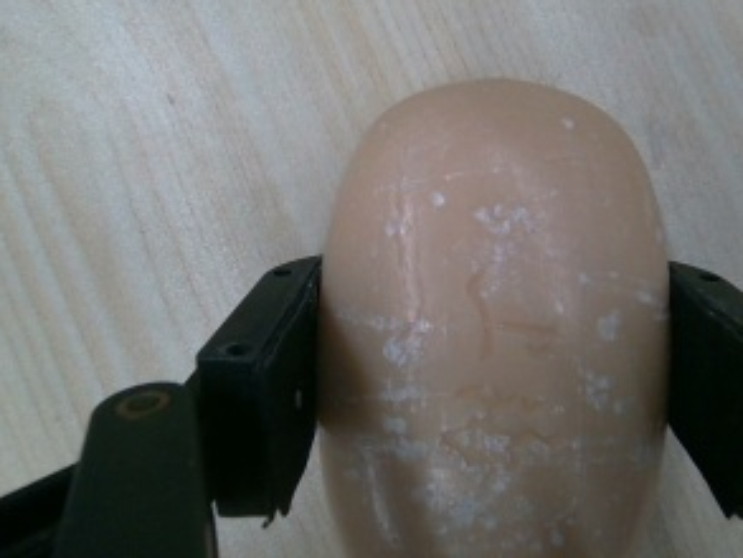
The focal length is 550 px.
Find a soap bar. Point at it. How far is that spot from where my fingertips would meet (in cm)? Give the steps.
Where the fingertips would meet: pixel (476, 285), depth ≈ 11.2 cm
Soap bar: pixel (495, 313), depth ≈ 7.2 cm
Forward = object depth - fingertip depth = 7.2 - 11.2 = -4.0 cm
Right of the fingertips ≈ -0.1 cm
Down from the fingertips ≈ 0.1 cm
Total distance = √(forward² + right² + down²) = √((-4.0)² + (-0.1)² + 0.1²) = 4.0 cm
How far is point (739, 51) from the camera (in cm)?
10.9
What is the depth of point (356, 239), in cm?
7.8
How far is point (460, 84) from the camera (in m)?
0.08
